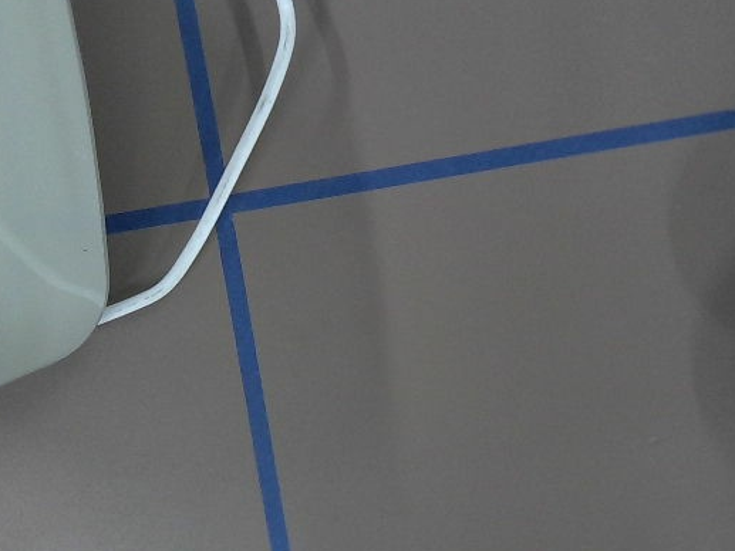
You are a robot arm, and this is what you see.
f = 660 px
camera range to the spot at pixel x=403, y=137 - 0.342 metres
measured depth of the spot at pixel x=228, y=288 - 0.344 metres
3D dist the spot at pixel x=442, y=273 to the spot at pixel x=535, y=171 - 0.071 metres
viewer distance to the spot at pixel x=730, y=475 - 0.357 metres
the spot at pixel x=600, y=23 ↔ the spot at pixel x=228, y=288 distance - 0.235 metres
range to the spot at pixel x=600, y=23 - 0.340 metres
camera-to-spot at pixel x=535, y=171 distance - 0.344 metres
